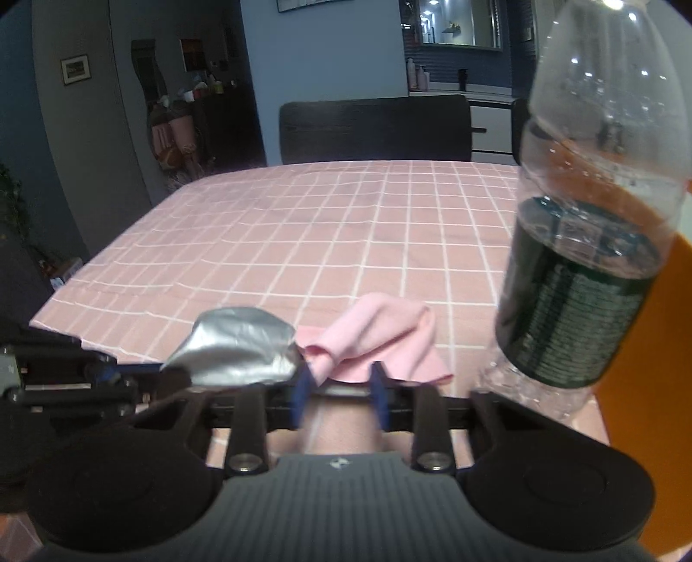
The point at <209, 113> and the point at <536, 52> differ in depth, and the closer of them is the point at <536, 52>.
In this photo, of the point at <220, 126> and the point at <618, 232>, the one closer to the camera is the point at <618, 232>.
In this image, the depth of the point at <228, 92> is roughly 2.73 m.
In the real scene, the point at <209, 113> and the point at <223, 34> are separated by 1.47 m, point to point.
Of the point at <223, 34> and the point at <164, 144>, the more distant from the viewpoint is the point at <223, 34>.
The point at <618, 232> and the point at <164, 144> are 3.10 m apart.
